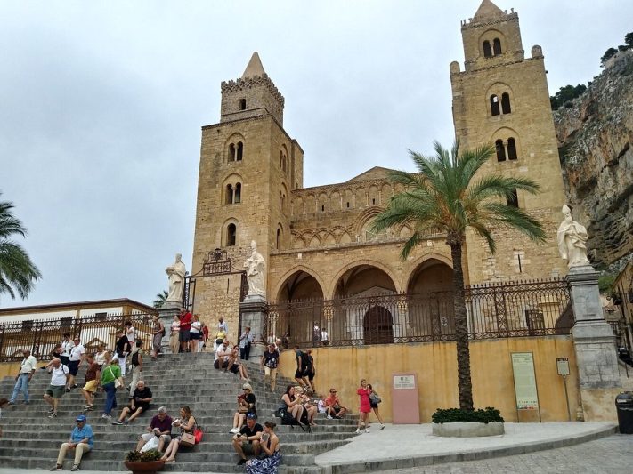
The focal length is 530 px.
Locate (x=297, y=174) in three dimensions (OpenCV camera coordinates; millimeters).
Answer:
(-1193, -3978, 33719)

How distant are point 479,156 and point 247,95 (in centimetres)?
2176

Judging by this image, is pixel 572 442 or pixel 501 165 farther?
pixel 501 165

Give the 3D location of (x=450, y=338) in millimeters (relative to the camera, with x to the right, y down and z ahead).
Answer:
(3489, 2634, 13711)

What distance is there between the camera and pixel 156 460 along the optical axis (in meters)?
7.43

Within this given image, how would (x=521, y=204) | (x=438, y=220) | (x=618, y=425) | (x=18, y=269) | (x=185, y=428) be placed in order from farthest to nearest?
(x=521, y=204)
(x=18, y=269)
(x=438, y=220)
(x=618, y=425)
(x=185, y=428)

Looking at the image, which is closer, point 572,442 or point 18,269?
point 572,442

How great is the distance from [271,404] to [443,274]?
1593cm

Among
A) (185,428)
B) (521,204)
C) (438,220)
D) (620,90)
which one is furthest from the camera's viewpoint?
(620,90)

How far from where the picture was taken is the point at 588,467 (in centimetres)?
669

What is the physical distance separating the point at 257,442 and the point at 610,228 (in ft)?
112

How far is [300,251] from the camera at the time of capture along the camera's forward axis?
1030 inches

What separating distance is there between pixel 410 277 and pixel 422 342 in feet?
34.0

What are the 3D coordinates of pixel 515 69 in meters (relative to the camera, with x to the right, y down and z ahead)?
(9.89, -8.30, 26.20)

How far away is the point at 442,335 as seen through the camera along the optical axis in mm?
13766

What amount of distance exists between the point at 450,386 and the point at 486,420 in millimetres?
3241

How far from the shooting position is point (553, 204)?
915 inches

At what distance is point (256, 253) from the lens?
1554 cm

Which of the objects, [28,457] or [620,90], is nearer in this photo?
[28,457]

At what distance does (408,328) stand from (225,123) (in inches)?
781

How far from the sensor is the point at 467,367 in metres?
11.1

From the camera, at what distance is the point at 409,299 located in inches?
579

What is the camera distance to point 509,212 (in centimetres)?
1298
